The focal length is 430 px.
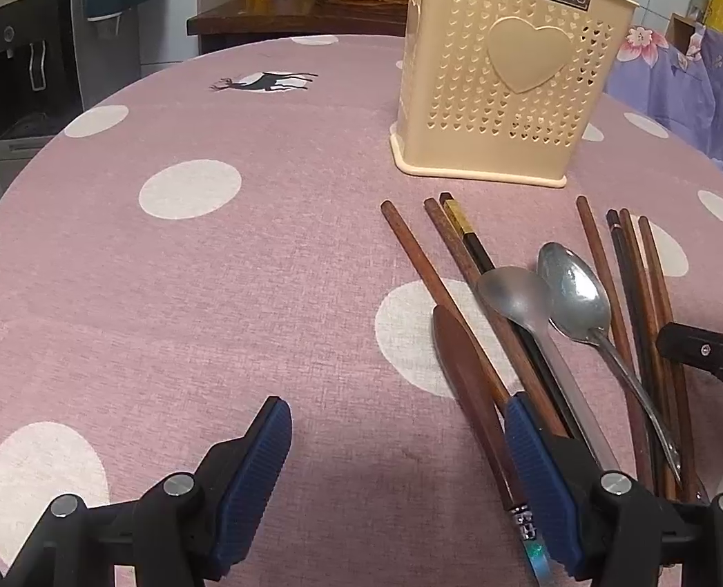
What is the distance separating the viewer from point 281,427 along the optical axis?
0.104 m

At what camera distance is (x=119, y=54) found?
0.714 meters

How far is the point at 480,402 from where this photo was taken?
15.5 cm

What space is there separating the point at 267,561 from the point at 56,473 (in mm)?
92

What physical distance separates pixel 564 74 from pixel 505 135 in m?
0.059

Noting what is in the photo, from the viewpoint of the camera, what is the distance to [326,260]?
21.6 cm

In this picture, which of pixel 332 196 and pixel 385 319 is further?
pixel 332 196

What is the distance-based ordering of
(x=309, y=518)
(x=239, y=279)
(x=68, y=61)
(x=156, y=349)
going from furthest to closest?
(x=68, y=61) > (x=239, y=279) > (x=156, y=349) > (x=309, y=518)

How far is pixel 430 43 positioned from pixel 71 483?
0.278 m

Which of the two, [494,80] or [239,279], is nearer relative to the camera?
[239,279]

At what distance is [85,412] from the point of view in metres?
0.145

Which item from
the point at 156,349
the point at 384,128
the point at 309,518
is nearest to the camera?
the point at 309,518

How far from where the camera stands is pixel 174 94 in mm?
370

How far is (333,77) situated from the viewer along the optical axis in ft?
1.346

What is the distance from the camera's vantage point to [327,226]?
0.235 metres

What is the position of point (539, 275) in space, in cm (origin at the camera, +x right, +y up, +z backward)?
(8.9, 0.9, -20.0)

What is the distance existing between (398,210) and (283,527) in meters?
0.185

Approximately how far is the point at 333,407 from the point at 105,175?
243 millimetres

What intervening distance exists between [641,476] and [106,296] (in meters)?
0.262

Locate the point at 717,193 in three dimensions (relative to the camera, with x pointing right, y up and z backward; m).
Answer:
(0.394, 0.113, -0.340)

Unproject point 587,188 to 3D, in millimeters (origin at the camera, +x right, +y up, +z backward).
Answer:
(178, 84, -295)

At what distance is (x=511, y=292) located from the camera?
0.621 ft

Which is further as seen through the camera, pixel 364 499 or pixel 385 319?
pixel 385 319
